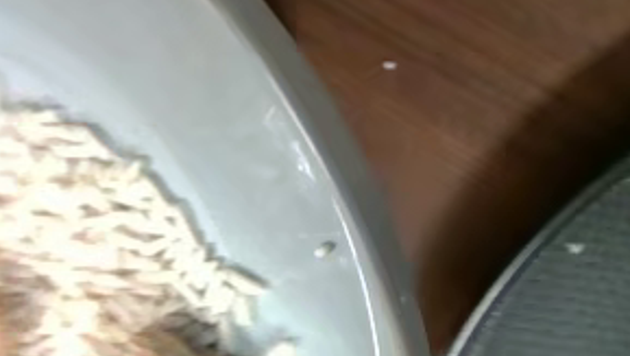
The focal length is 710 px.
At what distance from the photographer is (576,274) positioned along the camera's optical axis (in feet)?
0.77

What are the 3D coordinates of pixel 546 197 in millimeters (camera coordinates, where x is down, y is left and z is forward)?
(7, -78, 232)

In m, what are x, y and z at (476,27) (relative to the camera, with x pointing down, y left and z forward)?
(-0.048, -0.051, 0.219)

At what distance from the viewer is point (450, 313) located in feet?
0.82

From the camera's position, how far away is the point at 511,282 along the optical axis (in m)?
0.24

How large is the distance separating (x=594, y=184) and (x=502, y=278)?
0.142 ft

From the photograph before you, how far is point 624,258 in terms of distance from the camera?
23.2cm

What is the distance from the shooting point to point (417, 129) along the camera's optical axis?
0.23 metres

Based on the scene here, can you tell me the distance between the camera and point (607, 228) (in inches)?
8.99

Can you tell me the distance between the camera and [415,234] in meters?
0.24

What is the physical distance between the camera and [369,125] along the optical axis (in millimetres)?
233

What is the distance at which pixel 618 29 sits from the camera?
0.21 meters

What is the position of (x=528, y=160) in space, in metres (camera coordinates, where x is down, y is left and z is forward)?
(-0.006, -0.071, 0.230)
